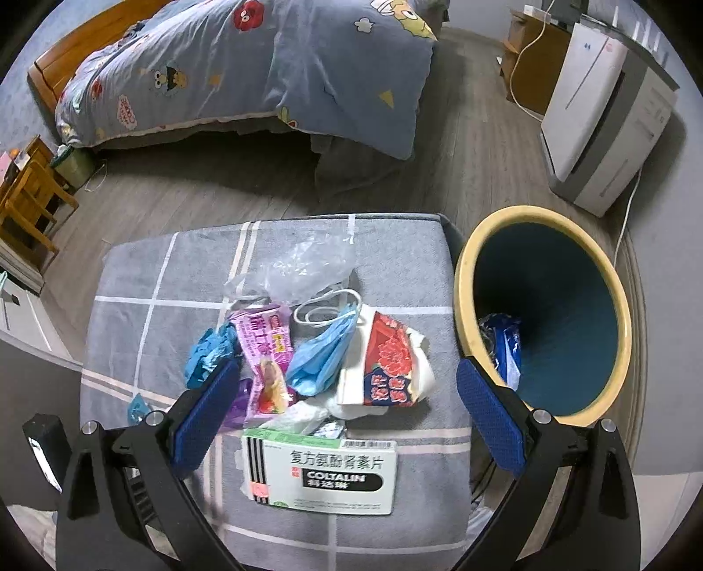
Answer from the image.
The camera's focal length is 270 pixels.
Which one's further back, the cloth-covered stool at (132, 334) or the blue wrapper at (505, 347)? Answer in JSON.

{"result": "blue wrapper"}

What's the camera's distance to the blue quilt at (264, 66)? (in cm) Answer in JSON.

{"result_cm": 36.8}

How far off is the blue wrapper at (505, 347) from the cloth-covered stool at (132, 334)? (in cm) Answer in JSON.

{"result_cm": 55.3}

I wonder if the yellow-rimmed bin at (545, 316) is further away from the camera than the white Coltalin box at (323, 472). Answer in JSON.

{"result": true}

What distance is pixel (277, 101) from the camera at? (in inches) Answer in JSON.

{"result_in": 16.3}

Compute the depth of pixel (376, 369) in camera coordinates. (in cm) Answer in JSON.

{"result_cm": 20.3}

